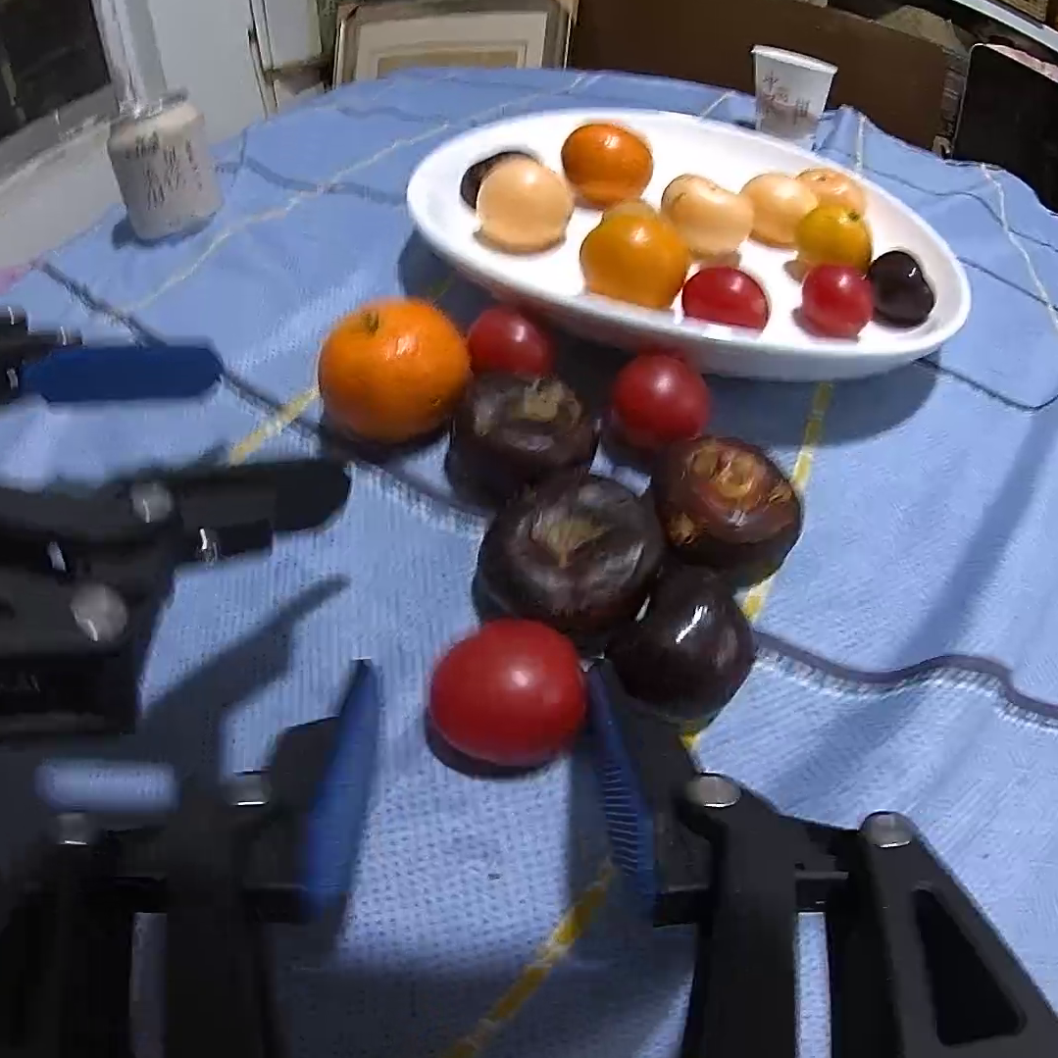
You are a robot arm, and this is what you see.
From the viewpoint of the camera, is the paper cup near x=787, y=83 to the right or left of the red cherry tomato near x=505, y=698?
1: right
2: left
1
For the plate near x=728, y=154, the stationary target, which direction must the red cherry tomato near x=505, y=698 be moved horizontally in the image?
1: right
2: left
1
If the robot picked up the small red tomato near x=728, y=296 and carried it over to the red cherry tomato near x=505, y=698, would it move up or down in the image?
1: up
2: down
2
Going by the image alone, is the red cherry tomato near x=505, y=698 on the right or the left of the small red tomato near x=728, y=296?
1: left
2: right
1
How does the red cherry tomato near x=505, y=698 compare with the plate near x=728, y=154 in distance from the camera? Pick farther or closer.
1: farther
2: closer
2
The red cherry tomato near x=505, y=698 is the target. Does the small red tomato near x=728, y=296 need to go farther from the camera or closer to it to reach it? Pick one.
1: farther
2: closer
2
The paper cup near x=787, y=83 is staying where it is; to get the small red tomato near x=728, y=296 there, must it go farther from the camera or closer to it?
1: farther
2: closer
1
